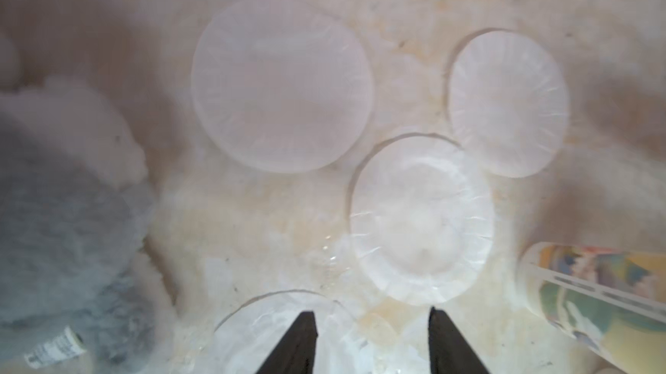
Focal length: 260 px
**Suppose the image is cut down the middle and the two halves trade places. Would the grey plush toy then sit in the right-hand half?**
Yes

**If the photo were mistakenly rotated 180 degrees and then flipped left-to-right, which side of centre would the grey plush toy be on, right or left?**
Left

